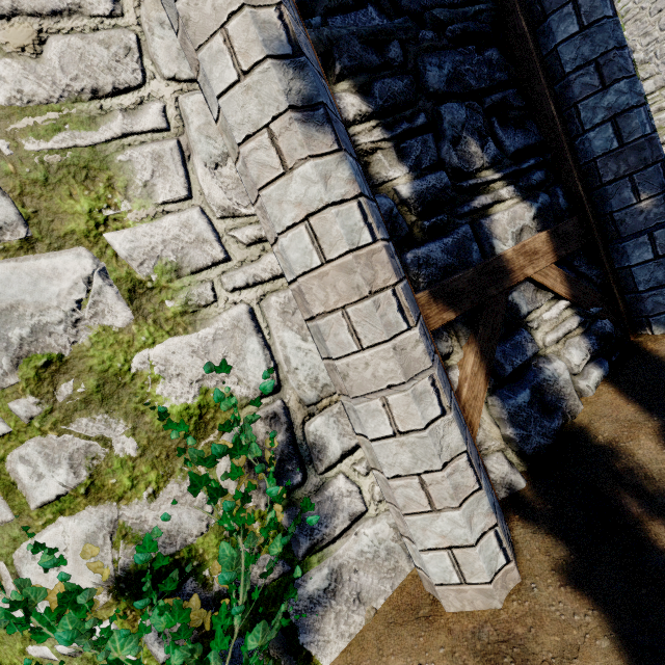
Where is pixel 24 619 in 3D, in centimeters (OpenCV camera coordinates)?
(-125, 116, 134)

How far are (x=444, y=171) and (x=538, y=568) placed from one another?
2.76m

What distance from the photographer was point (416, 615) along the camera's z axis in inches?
81.9

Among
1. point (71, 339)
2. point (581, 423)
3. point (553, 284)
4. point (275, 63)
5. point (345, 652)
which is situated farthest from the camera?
point (553, 284)

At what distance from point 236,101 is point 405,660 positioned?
10.4 feet

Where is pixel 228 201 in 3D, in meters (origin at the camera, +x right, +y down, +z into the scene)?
(-0.64, -0.81, 2.04)

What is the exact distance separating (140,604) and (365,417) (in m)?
1.29

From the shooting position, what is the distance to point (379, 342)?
172 cm

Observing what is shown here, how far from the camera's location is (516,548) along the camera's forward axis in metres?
2.11

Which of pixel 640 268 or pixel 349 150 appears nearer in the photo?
pixel 349 150

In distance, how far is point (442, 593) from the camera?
198 cm

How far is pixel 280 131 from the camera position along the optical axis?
5.33ft

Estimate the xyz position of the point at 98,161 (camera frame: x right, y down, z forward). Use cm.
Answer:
(-127, -93, 180)

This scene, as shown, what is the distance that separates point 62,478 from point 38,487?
13cm

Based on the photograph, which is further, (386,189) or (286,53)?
(386,189)

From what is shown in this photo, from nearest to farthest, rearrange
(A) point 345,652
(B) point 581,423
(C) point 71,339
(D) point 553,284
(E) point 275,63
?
(E) point 275,63 < (C) point 71,339 < (A) point 345,652 < (B) point 581,423 < (D) point 553,284

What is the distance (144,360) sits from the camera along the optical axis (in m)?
1.82

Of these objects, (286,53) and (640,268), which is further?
(640,268)

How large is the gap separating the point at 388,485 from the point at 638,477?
1.60 m

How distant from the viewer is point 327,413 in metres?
2.20

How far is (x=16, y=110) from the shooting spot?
5.51 ft

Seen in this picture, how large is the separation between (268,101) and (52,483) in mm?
2182

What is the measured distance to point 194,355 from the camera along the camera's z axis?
1919 mm
